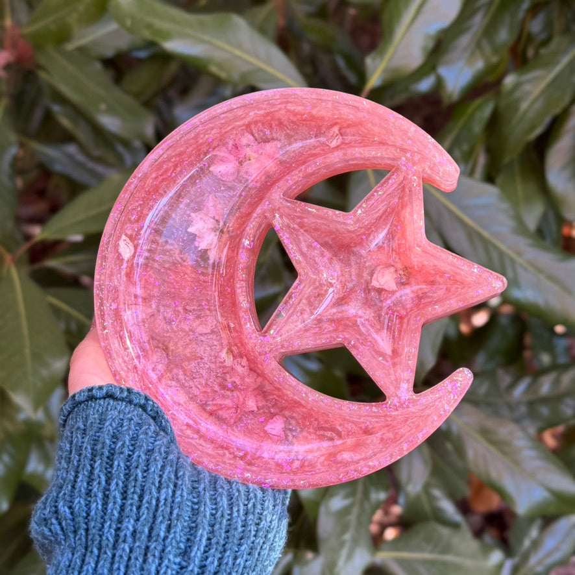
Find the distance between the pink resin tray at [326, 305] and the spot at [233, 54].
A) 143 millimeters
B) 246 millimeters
A) 143 millimeters
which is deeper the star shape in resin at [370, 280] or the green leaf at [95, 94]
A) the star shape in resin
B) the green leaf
B) the green leaf
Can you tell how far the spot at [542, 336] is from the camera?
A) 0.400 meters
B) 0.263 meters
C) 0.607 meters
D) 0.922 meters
C) 0.607 meters
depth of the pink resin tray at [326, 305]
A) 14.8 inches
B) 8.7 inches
A) 14.8 inches
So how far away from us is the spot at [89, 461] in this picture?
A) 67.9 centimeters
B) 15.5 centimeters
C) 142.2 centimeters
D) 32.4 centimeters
D) 32.4 centimeters
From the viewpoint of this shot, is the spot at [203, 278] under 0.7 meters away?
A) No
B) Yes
B) Yes
